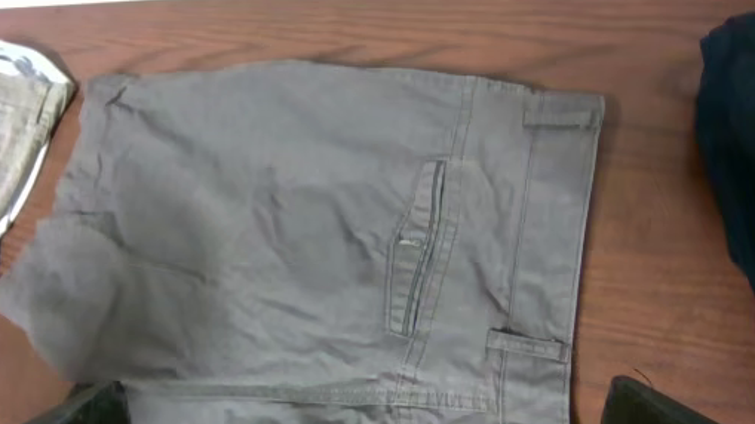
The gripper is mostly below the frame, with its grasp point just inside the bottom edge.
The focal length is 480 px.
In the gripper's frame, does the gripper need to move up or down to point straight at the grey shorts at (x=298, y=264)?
Down.
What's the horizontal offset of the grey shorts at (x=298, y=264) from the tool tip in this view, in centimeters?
5.3 cm to the left.
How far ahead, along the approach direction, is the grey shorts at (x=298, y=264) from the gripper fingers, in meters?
0.275 m.
